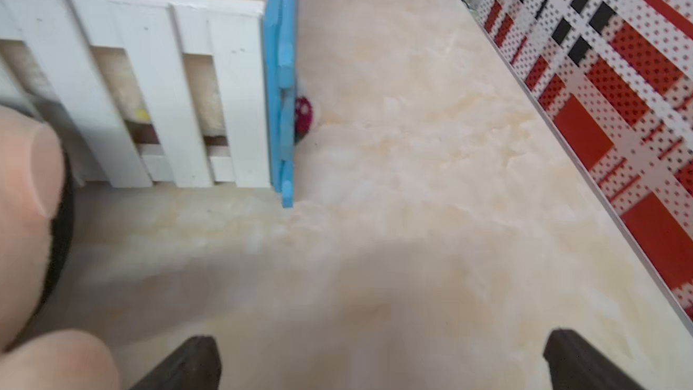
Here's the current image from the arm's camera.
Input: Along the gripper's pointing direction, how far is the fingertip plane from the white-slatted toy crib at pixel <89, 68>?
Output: 7.8 centimeters
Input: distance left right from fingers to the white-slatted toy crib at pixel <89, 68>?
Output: Left 11.5 centimeters
